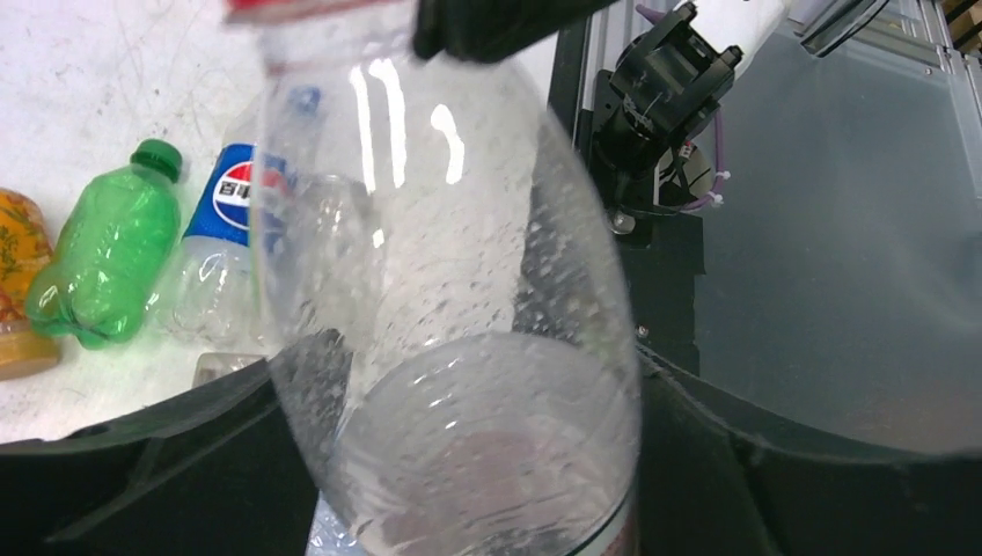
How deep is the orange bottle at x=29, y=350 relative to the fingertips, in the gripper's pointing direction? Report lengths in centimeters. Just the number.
7.6
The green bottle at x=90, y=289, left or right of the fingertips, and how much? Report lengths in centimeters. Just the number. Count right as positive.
-23.5
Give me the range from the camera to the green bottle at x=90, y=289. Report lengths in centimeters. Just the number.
29.7
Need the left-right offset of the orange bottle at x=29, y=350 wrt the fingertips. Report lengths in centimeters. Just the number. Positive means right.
-27.7
